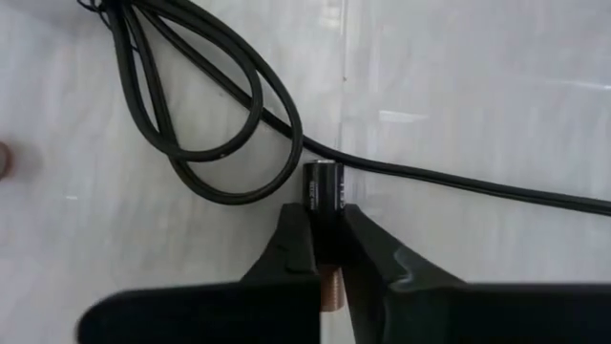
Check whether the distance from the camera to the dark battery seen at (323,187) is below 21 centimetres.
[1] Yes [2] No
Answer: 1
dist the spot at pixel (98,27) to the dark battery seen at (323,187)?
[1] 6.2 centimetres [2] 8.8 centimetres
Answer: 2
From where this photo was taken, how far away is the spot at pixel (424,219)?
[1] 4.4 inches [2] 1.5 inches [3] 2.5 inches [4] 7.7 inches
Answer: 1
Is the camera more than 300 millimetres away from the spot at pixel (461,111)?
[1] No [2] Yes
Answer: 1
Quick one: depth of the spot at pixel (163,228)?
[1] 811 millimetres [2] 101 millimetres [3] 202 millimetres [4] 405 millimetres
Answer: 2
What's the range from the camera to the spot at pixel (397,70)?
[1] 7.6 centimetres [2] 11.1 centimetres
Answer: 2
